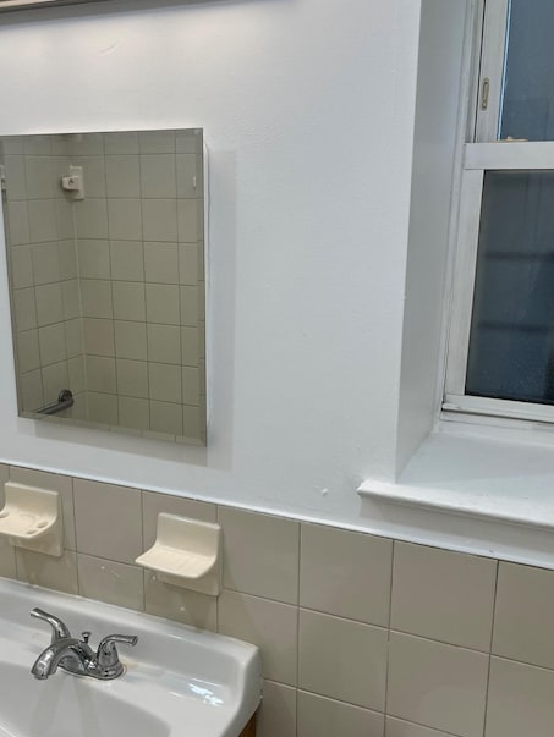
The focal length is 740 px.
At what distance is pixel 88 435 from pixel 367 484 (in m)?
0.54

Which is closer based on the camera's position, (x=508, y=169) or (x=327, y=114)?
(x=327, y=114)

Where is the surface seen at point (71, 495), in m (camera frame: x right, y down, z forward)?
(-0.39, 0.24, 1.38)

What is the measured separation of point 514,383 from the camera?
1.38 m

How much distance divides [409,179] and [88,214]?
553mm

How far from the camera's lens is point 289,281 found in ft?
3.78

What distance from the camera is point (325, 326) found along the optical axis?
1.15 meters

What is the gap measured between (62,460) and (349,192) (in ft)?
2.43

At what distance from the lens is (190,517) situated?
4.22 feet

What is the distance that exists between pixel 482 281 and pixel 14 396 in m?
0.91

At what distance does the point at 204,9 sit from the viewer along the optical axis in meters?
1.12

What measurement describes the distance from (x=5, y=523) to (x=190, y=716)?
51 cm

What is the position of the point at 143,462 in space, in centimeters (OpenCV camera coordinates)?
(-24, 17, 132)

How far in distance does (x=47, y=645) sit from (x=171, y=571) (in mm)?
367

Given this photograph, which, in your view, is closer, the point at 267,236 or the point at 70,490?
the point at 267,236

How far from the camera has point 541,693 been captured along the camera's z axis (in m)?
1.11

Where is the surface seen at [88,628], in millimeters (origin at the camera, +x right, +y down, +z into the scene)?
(-359, 496, 1378)

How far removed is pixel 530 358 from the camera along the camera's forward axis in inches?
53.7

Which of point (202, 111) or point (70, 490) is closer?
point (202, 111)

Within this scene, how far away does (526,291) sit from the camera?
135cm

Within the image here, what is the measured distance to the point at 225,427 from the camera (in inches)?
49.0
